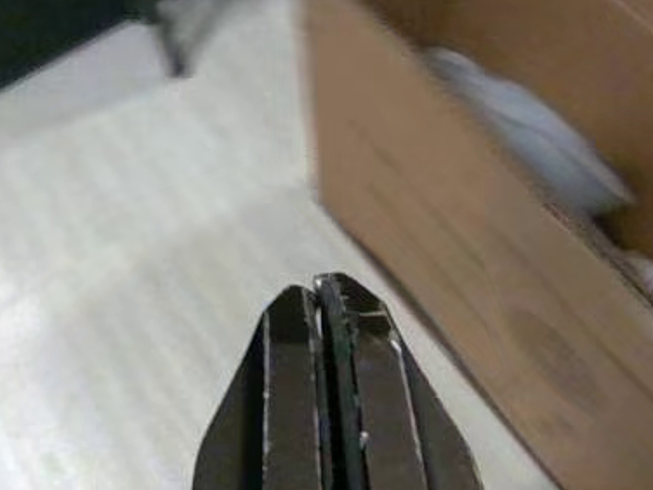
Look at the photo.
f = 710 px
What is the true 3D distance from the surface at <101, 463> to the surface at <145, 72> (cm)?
46.3 centimetres
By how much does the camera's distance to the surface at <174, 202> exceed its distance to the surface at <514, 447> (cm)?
11.6 centimetres
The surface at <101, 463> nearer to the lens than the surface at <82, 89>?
Yes
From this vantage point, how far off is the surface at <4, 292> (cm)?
76.2 centimetres
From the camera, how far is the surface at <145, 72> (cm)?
85.9 centimetres
